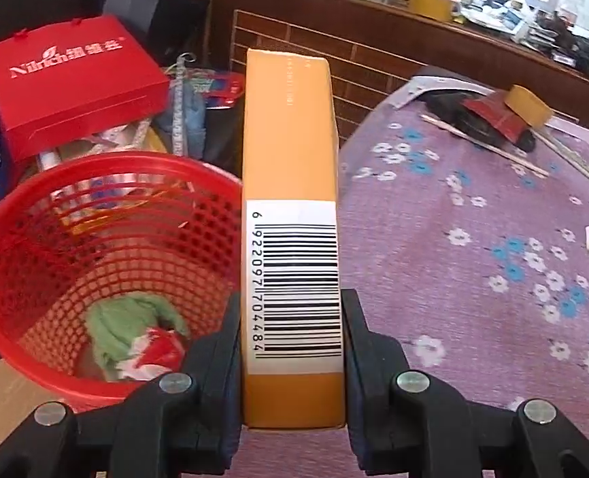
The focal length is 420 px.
How far away does point (571, 81) sit from the point where this was shot? Roughly 76.0 centimeters.
Point (152, 181) and point (509, 147): which is further from the camera? Point (509, 147).
distance camera point (267, 23) Roughly 103.7 centimeters.
From the camera, how far is point (164, 332)? Roughly 32.9 centimeters.
what depth is point (447, 37) at Roughly 83.2 centimeters.
What is the Euclidean distance between point (571, 81) and point (447, 37)? Roughly 31.7 centimeters.
Give the depth of point (164, 463) relative to the camera. Roughly 6.2 centimeters.
